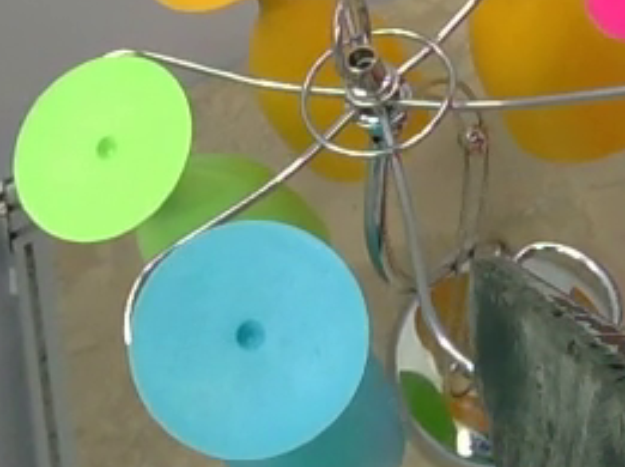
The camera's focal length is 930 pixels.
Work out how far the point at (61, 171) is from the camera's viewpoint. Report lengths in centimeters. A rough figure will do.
Close to 34 centimeters.
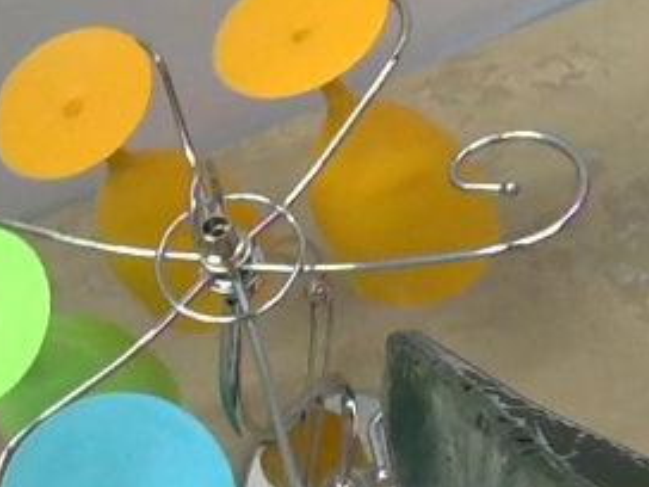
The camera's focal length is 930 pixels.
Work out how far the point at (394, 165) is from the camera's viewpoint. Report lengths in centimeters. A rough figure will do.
Close to 43 centimeters.
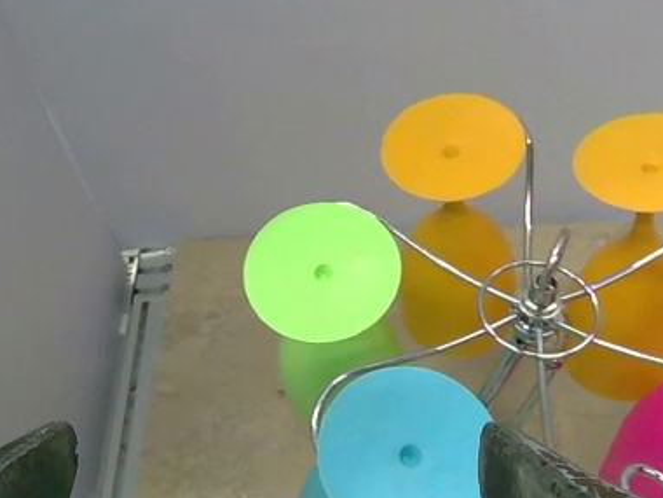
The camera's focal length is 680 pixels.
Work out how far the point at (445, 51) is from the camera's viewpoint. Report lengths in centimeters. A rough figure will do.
Close to 62 centimeters.
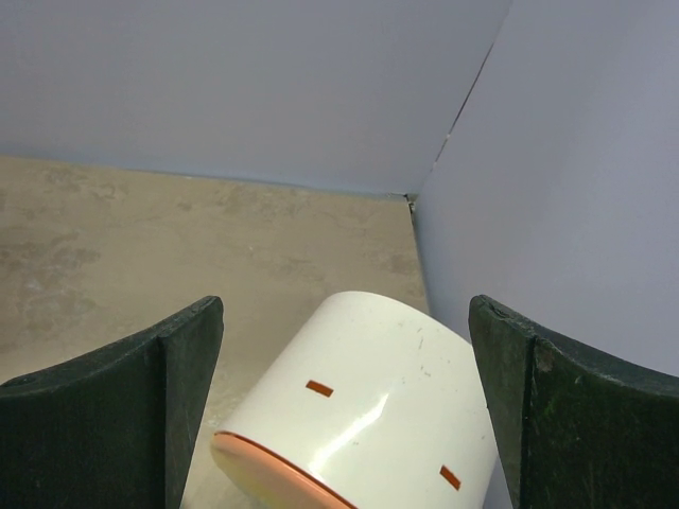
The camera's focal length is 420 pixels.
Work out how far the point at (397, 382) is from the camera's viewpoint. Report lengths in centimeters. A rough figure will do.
Close to 32 centimeters.
